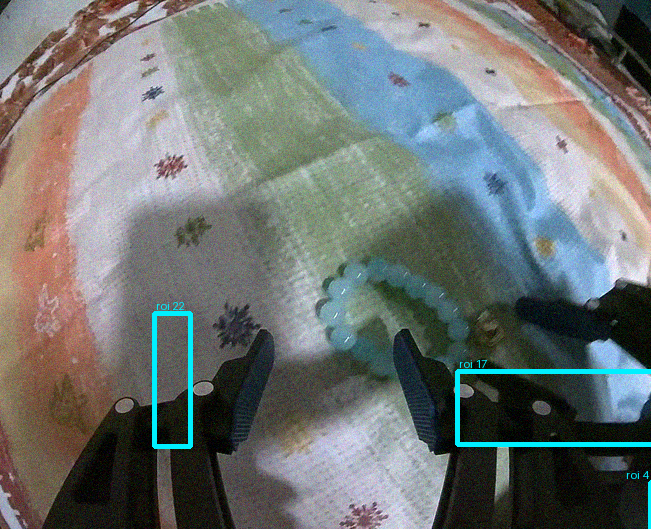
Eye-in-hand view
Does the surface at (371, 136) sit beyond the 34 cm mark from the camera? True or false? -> false
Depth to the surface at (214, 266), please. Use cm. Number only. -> 13.3
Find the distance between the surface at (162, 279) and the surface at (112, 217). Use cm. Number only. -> 6.5
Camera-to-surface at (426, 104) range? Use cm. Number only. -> 18.3
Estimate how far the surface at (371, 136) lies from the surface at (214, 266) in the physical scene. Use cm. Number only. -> 12.5
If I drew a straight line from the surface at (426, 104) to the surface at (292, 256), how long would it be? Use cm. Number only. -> 16.1
